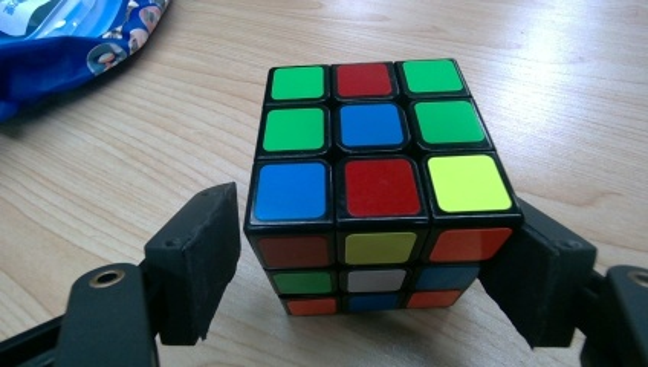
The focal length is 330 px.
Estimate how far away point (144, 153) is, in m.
0.16
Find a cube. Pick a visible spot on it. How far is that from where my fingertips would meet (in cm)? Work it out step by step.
Where the fingertips would meet: at (349, 202), depth ≈ 11.2 cm
Cube: at (375, 130), depth ≈ 7.3 cm
Forward = object depth − fingertip depth = 7.3 − 11.2 = -3.9 cm
Right of the fingertips ≈ 0.3 cm
Down from the fingertips ≈ -1.8 cm
Straight-line distance = √(forward² + right² + down²) = √((-3.9)² + 0.3² + (-1.8)²) = 4.3 cm
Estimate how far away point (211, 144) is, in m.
0.16
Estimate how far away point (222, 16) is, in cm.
23.9
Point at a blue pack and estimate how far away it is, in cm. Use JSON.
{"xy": [69, 38], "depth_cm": 16.9}
